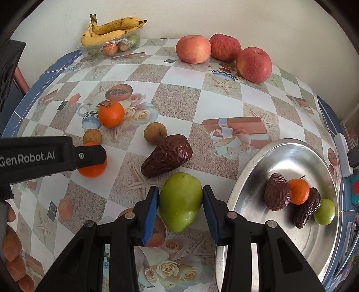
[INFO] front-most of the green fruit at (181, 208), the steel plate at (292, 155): the green fruit
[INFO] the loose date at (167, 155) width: 0.029 m
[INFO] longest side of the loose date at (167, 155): 0.055 m
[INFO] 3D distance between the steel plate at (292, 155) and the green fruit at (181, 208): 0.158 m
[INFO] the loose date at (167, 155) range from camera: 0.126 m
